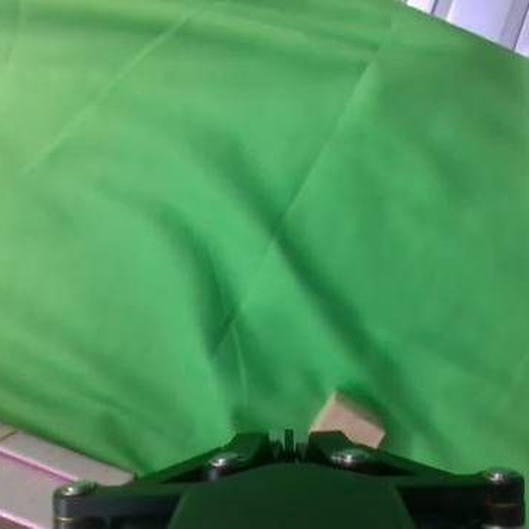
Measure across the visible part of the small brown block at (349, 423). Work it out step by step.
Physical size ≈ 3.3 cm
Endpoints: (322, 410), (381, 439)
Size in the image = sqrt((381 - 322)^2 + (439 - 410)^2) = 66 px
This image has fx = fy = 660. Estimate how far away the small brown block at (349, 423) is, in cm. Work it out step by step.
Depth = focal length * physical size / size in the image = 660 * 3.3 / 66 = 33.0 cm
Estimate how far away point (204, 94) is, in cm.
36.6
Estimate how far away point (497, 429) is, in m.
0.355
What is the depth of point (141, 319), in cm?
36.9
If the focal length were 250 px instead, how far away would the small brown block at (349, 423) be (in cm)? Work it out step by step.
Depth = focal length * physical size / size in the image = 250 * 3.3 / 66 = 12.5 cm
